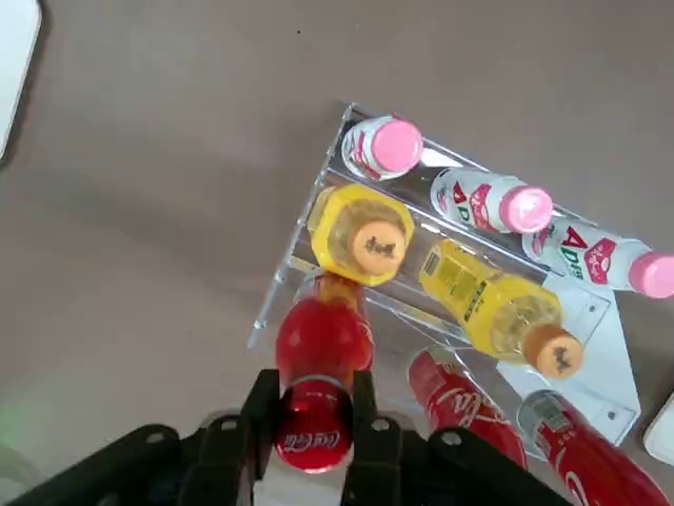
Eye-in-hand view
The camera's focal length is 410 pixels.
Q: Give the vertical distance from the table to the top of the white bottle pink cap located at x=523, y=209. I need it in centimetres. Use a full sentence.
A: The top of the white bottle pink cap located at x=523, y=209 is 19.8 cm above the table.
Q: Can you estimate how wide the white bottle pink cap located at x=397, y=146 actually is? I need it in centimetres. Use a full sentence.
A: The estimated width of the white bottle pink cap located at x=397, y=146 is 3.9 cm.
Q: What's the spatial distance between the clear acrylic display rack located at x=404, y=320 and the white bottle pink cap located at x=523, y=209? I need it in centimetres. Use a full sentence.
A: Going straight from the clear acrylic display rack located at x=404, y=320 to the white bottle pink cap located at x=523, y=209 covers 13.5 cm.
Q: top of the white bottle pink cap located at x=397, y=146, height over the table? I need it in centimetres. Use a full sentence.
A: The top of the white bottle pink cap located at x=397, y=146 is 20.3 cm above the table.
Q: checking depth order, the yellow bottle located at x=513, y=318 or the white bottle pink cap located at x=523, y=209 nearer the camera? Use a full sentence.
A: Comparing the yellow bottle located at x=513, y=318 and the white bottle pink cap located at x=523, y=209, the smaller distance from the camera belongs to the yellow bottle.
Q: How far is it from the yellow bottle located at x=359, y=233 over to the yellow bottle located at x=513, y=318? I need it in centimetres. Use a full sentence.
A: The yellow bottle located at x=513, y=318 lies at a distance from the yellow bottle located at x=359, y=233 of about 12.9 cm.
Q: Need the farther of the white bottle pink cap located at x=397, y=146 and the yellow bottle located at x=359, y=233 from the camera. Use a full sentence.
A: Checking the white bottle pink cap located at x=397, y=146 against the yellow bottle located at x=359, y=233, the farther from the camera turns out to be the white bottle pink cap.
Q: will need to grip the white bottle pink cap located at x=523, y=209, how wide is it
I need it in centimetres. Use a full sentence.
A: The physical width of the white bottle pink cap located at x=523, y=209 comes out to 4.1 cm.
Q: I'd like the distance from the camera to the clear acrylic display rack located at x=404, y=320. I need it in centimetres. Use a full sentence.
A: In camera coordinates, the clear acrylic display rack located at x=404, y=320 has a depth of 35.3 cm.
